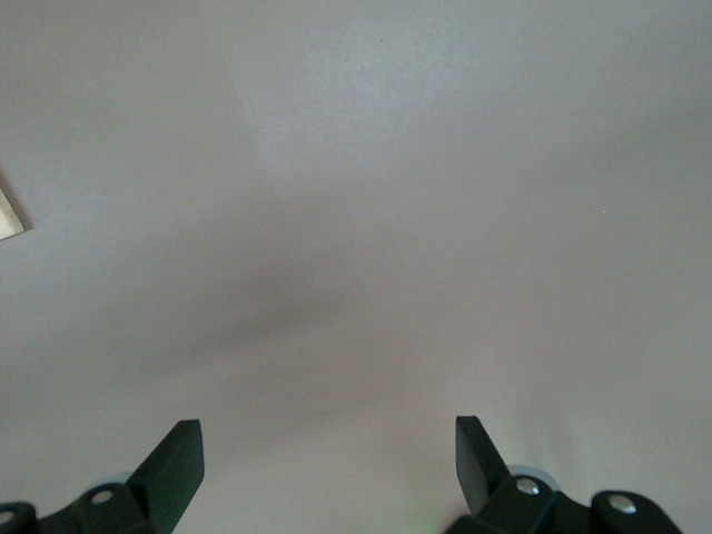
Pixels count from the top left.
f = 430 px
the spot at pixel (x=166, y=36) depth (from camera) = 44 cm
estimated 3D distance, the spot at pixel (x=35, y=362) to the spot at pixel (x=355, y=121) = 49 cm
the spot at pixel (x=319, y=111) depth from viewpoint = 47 cm
